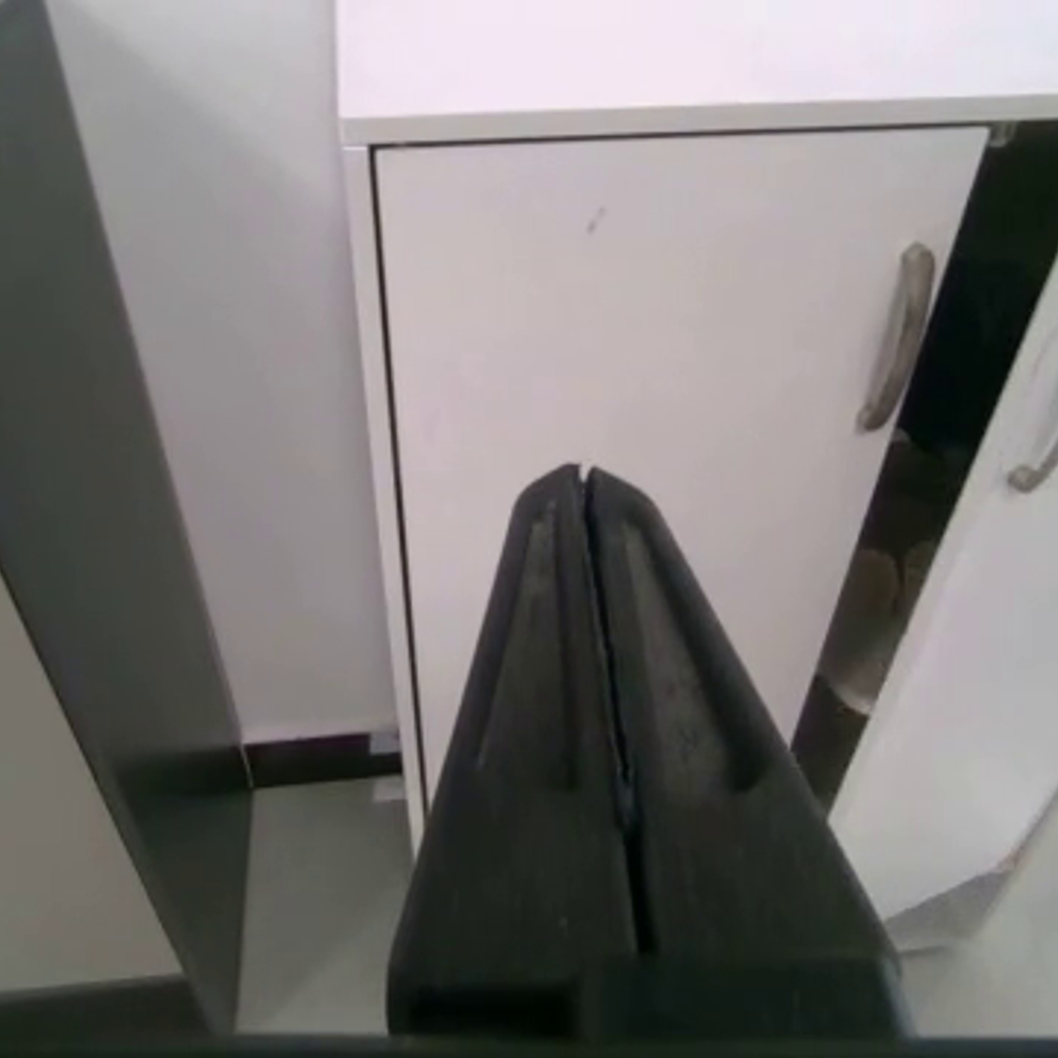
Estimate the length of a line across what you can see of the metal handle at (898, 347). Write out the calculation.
Actual span ≈ 8.5 cm
Opposite edges: (876, 428), (927, 247)
Apparent span = √((927 − 876)² + (428 − 247)²) = 188 px
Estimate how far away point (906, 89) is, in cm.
36.1
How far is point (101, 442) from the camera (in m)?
0.577
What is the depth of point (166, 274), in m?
0.642
